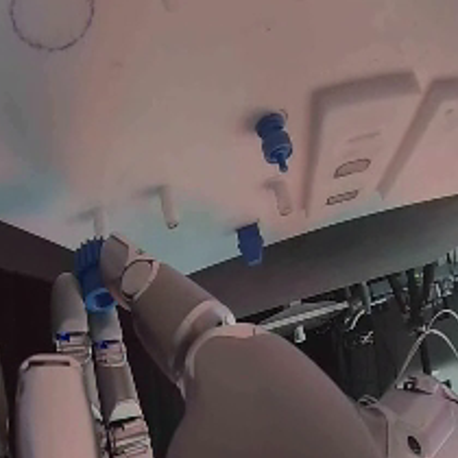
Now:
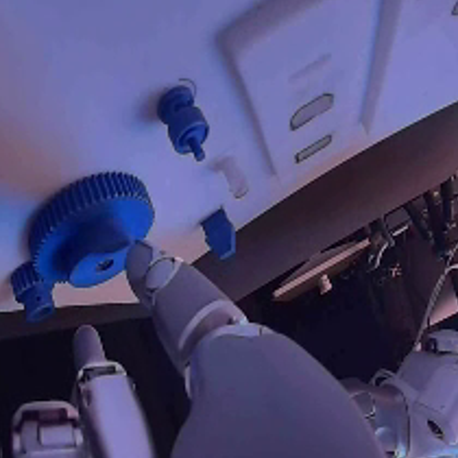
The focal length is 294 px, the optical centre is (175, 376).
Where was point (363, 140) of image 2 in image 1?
[377, 204]
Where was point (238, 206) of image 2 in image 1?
[273, 225]
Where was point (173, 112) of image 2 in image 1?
[270, 131]
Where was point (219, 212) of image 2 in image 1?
[254, 226]
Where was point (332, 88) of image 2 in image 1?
[371, 156]
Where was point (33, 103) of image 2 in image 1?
[192, 75]
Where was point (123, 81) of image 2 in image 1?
[249, 93]
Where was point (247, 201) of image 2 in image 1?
[282, 223]
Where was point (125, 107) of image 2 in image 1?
[233, 115]
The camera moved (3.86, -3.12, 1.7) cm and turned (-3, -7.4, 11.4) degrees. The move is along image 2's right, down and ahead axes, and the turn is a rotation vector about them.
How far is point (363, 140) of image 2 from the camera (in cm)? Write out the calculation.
Same point in image 1: (377, 204)
Lens distortion: too large to triangulate
Estimated depth: about 15.7 cm
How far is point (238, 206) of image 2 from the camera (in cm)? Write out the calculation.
Same point in image 1: (273, 225)
Lens distortion: too large to triangulate
Estimated depth: about 19.4 cm
